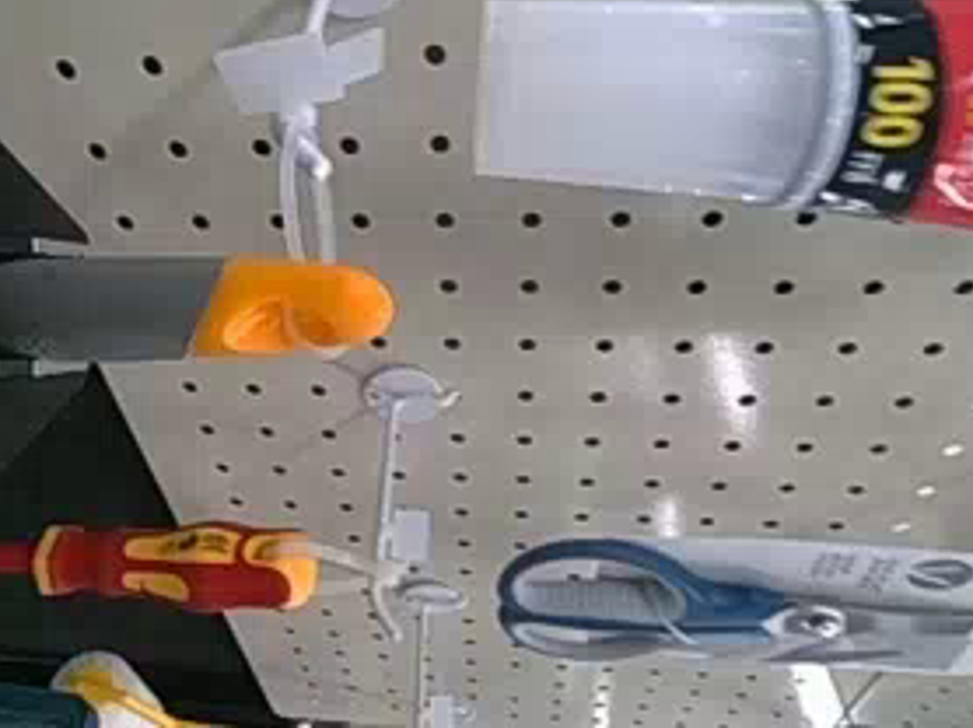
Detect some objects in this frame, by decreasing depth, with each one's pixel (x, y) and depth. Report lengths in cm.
1. white hook: [397, 397]; 31.5 cm
2. blue-handled scissors: [656, 603]; 24.1 cm

